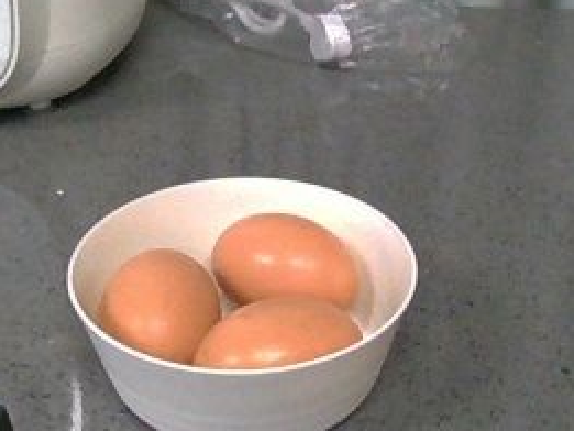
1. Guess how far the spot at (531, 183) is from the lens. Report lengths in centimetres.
About 45.2 centimetres.
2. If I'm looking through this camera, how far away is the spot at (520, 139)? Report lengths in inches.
About 19.6 inches from the camera.
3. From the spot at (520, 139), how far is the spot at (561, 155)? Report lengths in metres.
Somewhere around 0.027 metres.
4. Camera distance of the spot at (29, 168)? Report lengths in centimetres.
Around 46.2 centimetres.
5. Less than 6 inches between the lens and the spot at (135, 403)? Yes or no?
no
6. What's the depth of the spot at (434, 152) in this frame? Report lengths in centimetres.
It's 48.3 centimetres away.
